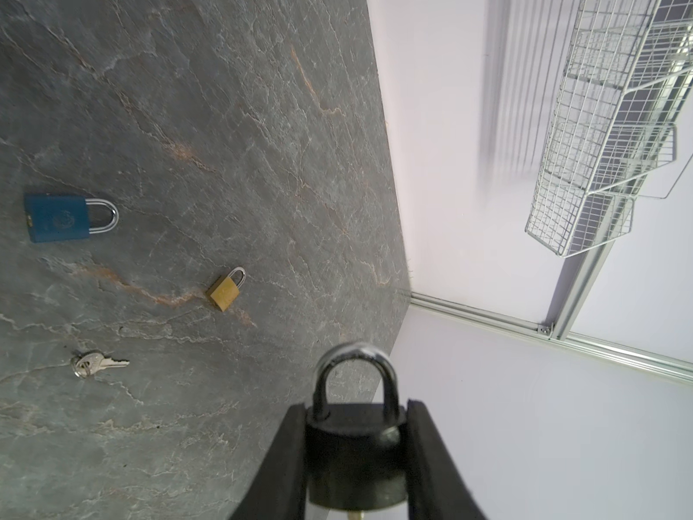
[request] If I'm looking through this camera, how far away is the spot at pixel (23, 203)?
A) 16.4 centimetres B) 32.9 centimetres
[reply] A
[request] Report the depth value at the spot at pixel (163, 465).
A) 42.0 centimetres B) 26.7 centimetres
[reply] B
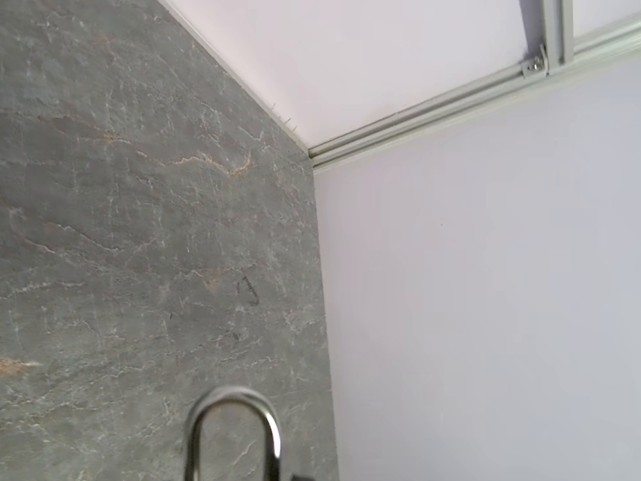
[request] If I'm looking through this camera, how far away is the spot at pixel (412, 332)?
A) 72.8 centimetres B) 49.2 centimetres C) 159.2 centimetres D) 107.7 centimetres
[reply] A
[request] Report the depth value at the spot at pixel (225, 25).
A) 59.6 centimetres B) 29.7 centimetres C) 14.8 centimetres
[reply] A
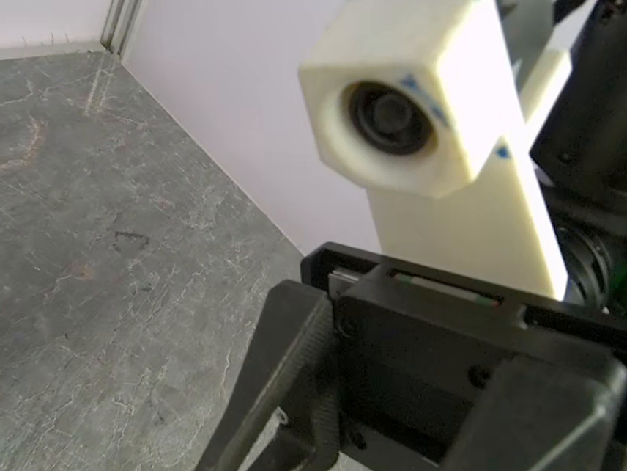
[request] If I'm looking through this camera, how far away is the spot at pixel (119, 52)?
A) 38.0 centimetres B) 80.1 centimetres
[reply] B
[request] Report the depth value at the spot at pixel (39, 442).
A) 67.0 centimetres B) 34.4 centimetres C) 9.1 centimetres D) 17.7 centimetres
[reply] B
